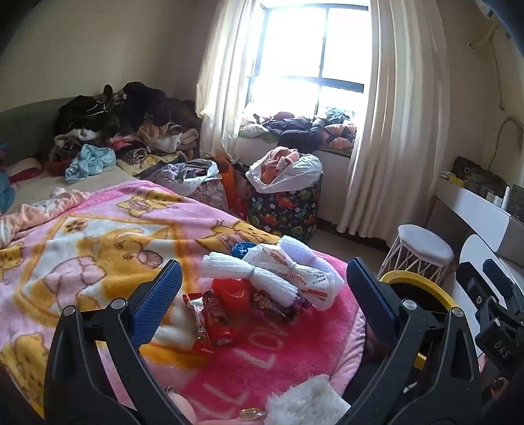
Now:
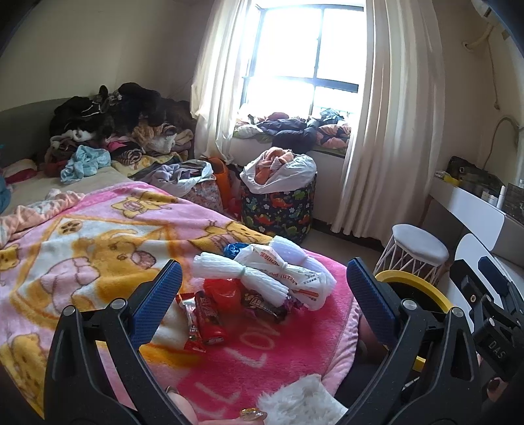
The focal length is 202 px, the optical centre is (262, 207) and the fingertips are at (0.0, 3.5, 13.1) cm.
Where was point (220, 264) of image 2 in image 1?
[230, 264]
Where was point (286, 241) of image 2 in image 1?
[294, 240]
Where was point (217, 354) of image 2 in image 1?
[226, 354]
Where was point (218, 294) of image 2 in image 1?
[227, 294]
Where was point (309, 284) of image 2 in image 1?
[318, 284]
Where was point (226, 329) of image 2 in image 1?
[234, 329]
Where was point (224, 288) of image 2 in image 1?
[233, 288]
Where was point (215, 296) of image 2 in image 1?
[224, 296]
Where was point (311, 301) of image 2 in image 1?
[320, 302]
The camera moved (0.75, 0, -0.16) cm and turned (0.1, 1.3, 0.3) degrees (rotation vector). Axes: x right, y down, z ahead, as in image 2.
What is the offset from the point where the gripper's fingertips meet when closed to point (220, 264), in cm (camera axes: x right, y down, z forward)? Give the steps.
Match in image 1: (230, 264)
Lens distortion: small
Without the rotation = (230, 264) rotated by (-0.1, -1.3, -0.3) degrees = (226, 265)
Disparity in x = 226 - 220 = 6 px, too small to triangulate
Depth ~ 26.2 cm
Right of the camera ~ -5.6 cm
Down from the camera ~ 7.6 cm
Offset = (right, down, depth) - fingertips = (-5.6, 7.6, 26.2) - (0.0, 3.5, 13.1) = (-5.6, 4.1, 13.1) cm
Would closing now pinch that exact spot? no
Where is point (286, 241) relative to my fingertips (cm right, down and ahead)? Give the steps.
Match in image 1: (294, 240)
Lens distortion: small
Without the rotation = (294, 240) rotated by (-0.1, -1.3, -0.3) degrees = (289, 240)
Disparity in x = 289 - 286 = 3 px, too small to triangulate
Depth ~ 37.1 cm
Right of the camera = (x - centre x) * depth / focal length = (286 - 262) * 37.1 / 202 = 4.4 cm
Down from the camera = (y - centre y) * depth / focal length = (241 - 207) * 37.1 / 202 = 6.2 cm
Offset = (right, down, depth) - fingertips = (4.4, 6.2, 37.1) - (0.0, 3.5, 13.1) = (4.4, 2.7, 24.0) cm
Would closing now pinch that exact spot? no
